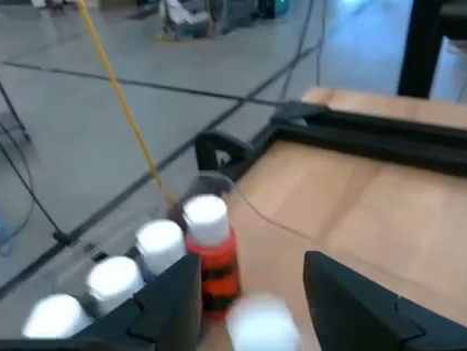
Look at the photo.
1. By how much, and which way, is the white cap at pixel 206,208 off to the side of the gripper?
1.7 centimetres to the left
2. Tell me the along-axis distance from the gripper's tips to the white cap at pixel 206,208.
about 9.9 centimetres
